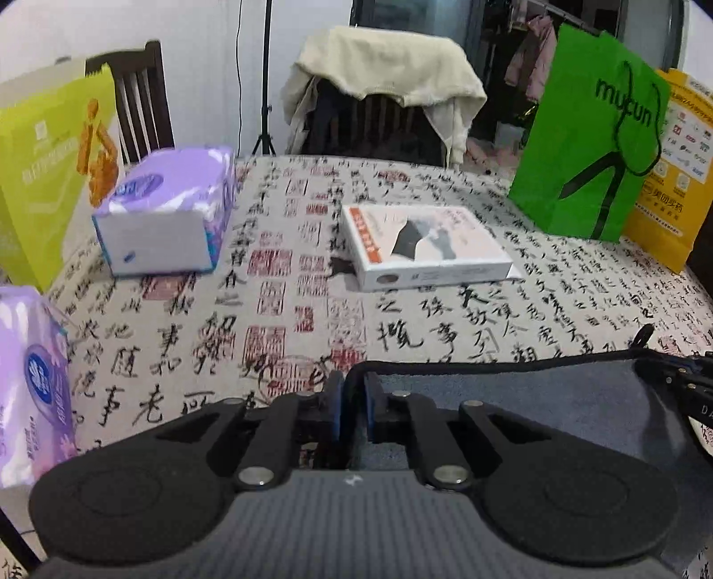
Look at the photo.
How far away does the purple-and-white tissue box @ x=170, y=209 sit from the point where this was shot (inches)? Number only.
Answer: 7.9
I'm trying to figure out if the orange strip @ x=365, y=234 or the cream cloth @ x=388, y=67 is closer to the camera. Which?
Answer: orange strip
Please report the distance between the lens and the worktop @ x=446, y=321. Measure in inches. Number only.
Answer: 9.2
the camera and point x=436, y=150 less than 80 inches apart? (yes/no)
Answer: Yes
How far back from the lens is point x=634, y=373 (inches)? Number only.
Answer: 7.5
